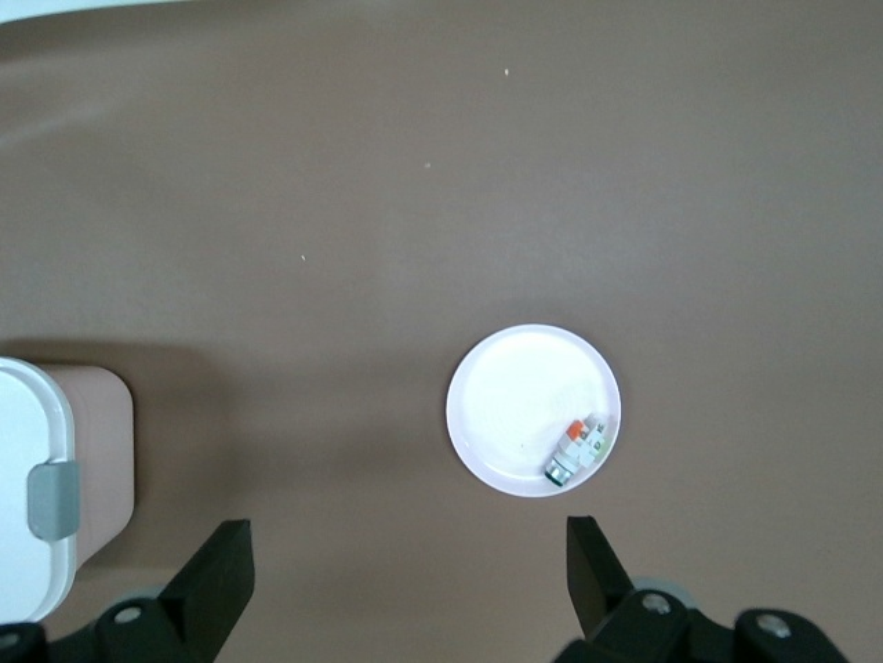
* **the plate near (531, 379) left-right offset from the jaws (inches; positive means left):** -4
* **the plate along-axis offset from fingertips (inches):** 16
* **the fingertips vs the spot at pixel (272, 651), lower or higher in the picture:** higher
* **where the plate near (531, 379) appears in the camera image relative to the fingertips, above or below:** above
